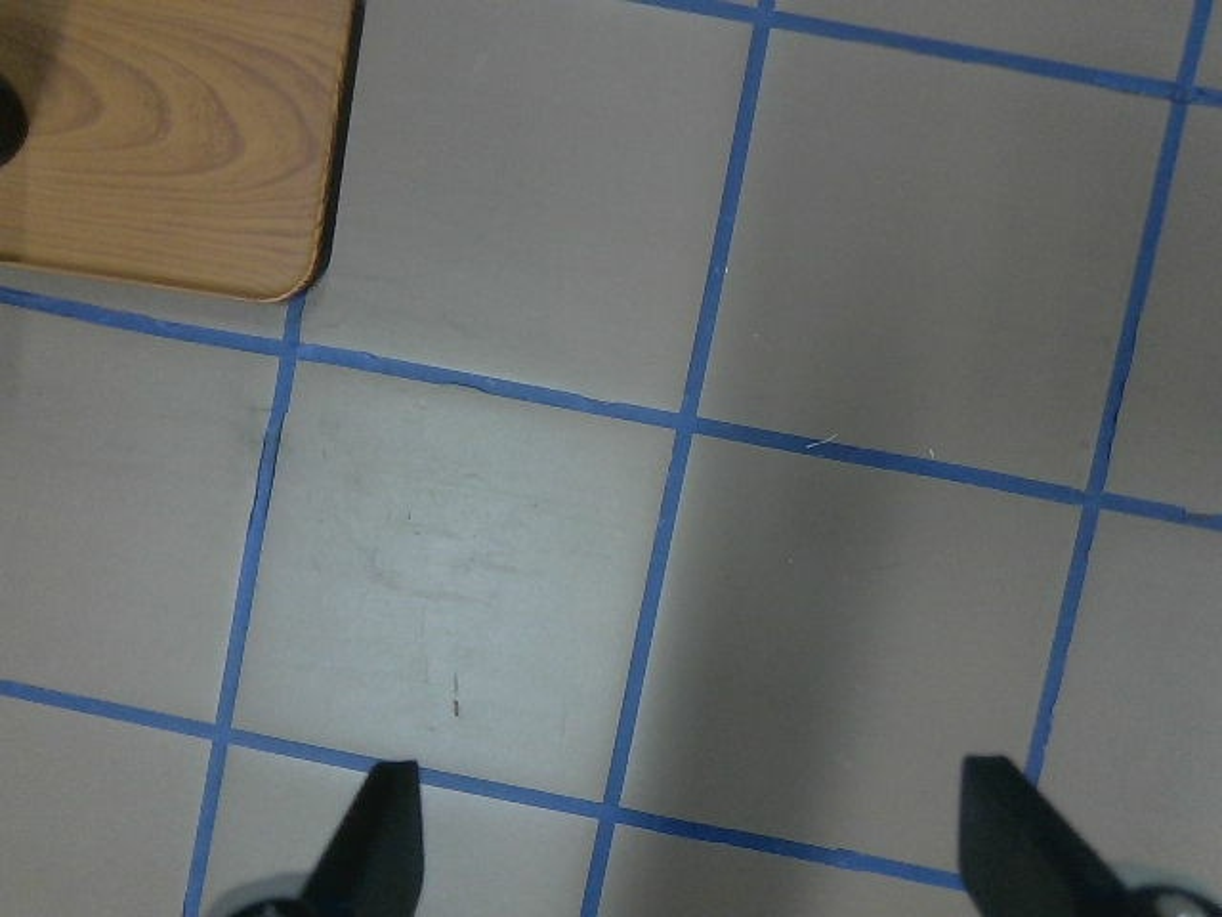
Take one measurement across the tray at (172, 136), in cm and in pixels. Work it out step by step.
Actual size ≈ 19.7 cm
Edges: (18, 150), (338, 150)
Size in pixels = 338 - 18 = 320 px
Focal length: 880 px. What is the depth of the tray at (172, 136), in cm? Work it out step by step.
Distance = focal length × actual size / size in pixels = 880 × 19.7 / 320 = 54.2 cm
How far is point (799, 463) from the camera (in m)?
0.52
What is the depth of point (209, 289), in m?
0.53
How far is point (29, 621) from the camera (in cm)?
54.2
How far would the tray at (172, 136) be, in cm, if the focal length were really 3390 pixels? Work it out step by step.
Distance = focal length × actual size / size in pixels = 3390 × 19.7 / 320 = 208.7 cm
